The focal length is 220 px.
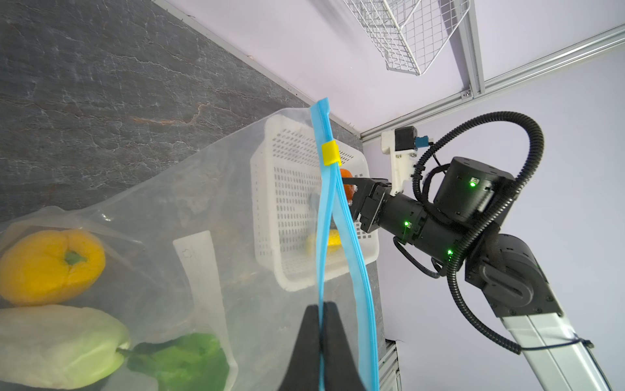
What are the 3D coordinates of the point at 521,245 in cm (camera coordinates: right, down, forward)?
(24.8, 6.0, 26.5)

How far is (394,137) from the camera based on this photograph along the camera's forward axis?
31.0 cm

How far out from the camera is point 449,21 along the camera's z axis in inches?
18.21

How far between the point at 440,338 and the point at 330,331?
834 millimetres

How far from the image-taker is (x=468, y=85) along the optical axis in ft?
2.195

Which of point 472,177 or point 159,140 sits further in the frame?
point 159,140

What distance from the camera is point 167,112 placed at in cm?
33.3

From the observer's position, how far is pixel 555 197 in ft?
1.886

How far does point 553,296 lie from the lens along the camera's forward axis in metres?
0.227

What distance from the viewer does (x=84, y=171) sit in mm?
252

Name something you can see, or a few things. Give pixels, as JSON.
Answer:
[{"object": "yellow slider", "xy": [329, 153]}]

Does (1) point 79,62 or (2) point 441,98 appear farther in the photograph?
(2) point 441,98

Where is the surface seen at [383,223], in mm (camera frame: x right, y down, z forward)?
(97, 42, 319)

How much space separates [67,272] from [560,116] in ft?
3.213

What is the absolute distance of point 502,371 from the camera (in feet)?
1.985

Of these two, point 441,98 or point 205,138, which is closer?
point 205,138

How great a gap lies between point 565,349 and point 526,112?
0.631m

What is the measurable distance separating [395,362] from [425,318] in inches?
7.27
